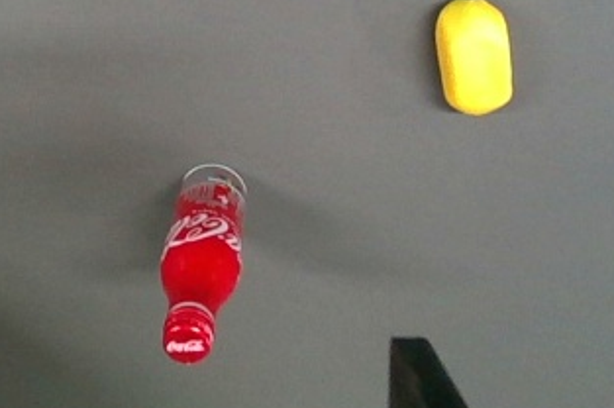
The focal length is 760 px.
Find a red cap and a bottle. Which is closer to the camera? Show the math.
Red cap: pixel (189, 322), depth ≈ 41.5 cm
Bottle: pixel (203, 244), depth ≈ 47.2 cm
Compare the depths: 41.5 < 47.2
Closer: red cap
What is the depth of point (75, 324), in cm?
63.4
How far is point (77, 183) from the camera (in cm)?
59.3
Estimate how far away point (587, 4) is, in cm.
51.9
